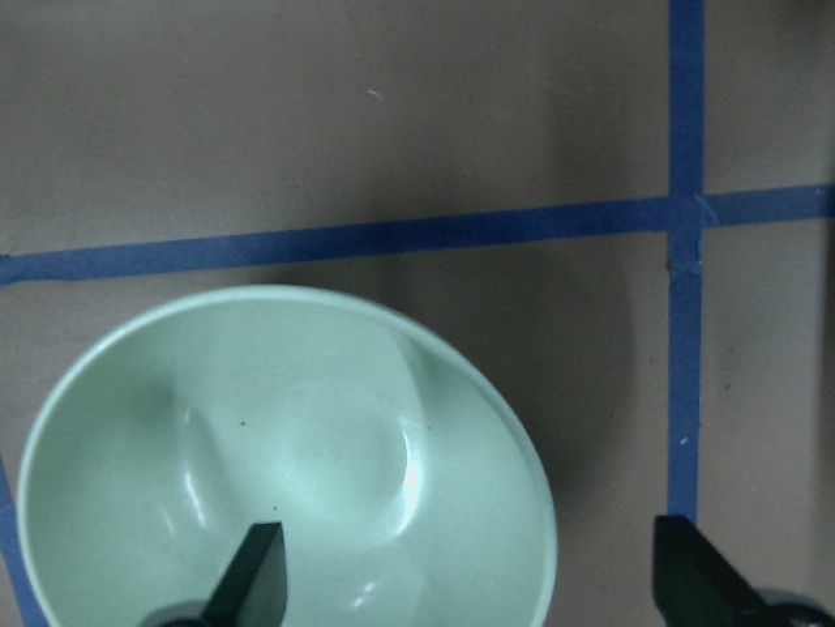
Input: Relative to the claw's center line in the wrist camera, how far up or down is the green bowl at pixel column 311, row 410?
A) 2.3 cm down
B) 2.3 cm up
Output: B
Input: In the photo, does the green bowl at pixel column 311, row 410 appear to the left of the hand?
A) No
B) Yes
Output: B
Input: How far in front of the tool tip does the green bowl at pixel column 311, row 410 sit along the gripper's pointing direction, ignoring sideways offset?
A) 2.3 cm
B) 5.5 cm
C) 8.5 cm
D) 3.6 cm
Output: D
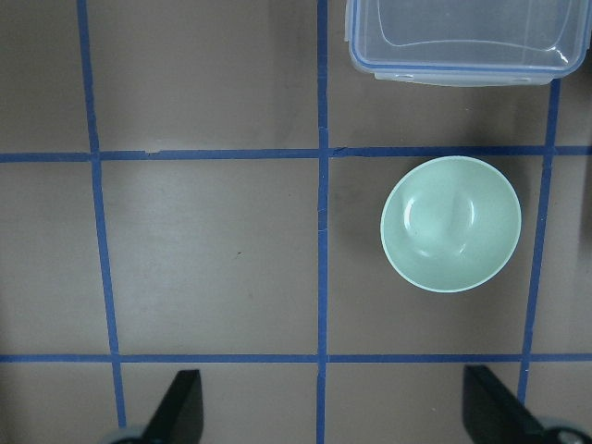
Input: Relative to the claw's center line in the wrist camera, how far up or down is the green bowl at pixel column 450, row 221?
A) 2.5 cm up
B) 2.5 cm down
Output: A
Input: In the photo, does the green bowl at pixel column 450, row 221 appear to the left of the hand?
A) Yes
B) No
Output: B
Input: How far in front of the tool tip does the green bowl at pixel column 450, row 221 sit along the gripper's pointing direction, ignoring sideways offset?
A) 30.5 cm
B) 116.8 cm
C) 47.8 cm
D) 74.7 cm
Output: A
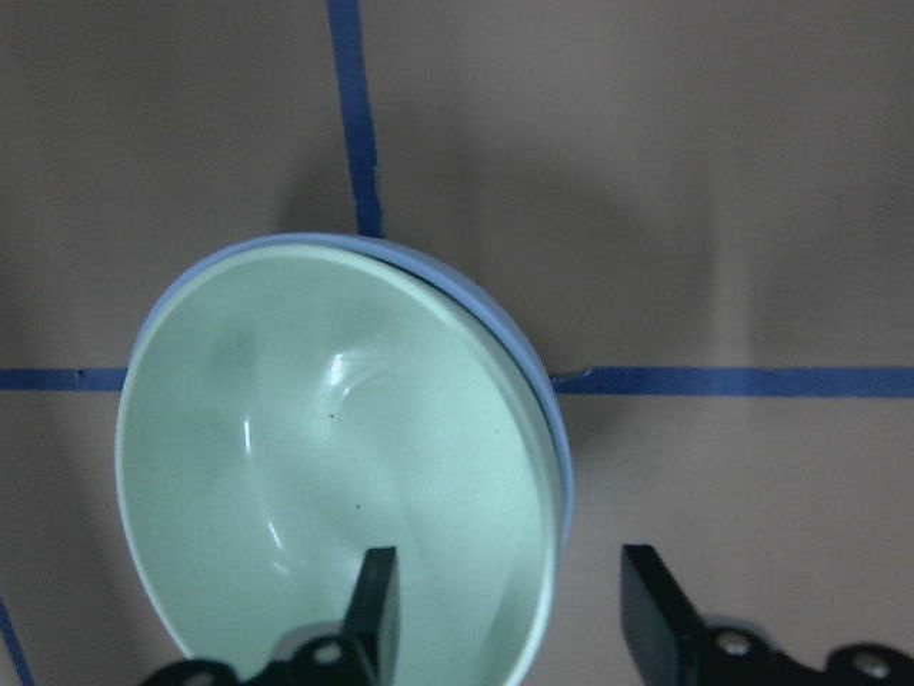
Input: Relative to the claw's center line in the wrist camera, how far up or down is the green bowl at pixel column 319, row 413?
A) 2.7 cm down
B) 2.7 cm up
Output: B
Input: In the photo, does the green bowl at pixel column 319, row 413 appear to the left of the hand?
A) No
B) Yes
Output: B
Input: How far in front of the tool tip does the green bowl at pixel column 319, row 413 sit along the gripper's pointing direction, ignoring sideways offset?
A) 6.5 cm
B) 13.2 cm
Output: A
